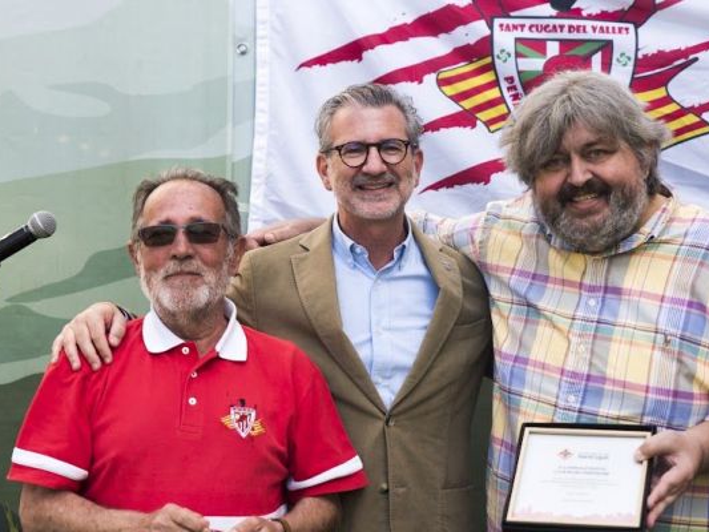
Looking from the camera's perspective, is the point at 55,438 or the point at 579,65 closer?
the point at 55,438

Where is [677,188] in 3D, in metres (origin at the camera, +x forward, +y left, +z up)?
(4.19, -1.31, 0.32)

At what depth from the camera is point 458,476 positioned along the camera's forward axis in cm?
290

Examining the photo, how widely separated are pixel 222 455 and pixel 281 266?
74 cm

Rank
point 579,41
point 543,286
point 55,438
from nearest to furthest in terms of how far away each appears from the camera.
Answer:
point 55,438 < point 543,286 < point 579,41

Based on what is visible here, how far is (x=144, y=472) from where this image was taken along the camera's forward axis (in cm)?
237

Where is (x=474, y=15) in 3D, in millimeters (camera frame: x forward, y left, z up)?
(4128, -475, 995)

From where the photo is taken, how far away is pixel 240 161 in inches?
166

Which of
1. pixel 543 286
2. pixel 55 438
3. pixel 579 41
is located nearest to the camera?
pixel 55 438

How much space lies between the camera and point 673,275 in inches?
103

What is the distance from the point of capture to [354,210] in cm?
289

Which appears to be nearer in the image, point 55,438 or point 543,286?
point 55,438

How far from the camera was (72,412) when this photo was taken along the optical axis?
2371 millimetres

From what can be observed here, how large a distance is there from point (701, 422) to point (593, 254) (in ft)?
1.69

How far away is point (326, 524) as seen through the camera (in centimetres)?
253

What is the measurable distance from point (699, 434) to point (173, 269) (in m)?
1.31

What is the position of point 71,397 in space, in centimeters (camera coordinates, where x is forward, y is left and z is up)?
(239, 63, -29)

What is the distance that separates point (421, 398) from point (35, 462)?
101 centimetres

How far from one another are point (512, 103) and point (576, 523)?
7.33 feet

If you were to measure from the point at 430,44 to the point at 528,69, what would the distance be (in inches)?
16.0

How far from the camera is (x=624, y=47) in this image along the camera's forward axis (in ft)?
13.6

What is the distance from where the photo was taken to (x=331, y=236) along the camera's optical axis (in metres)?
3.05

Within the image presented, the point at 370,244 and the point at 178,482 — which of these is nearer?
the point at 178,482
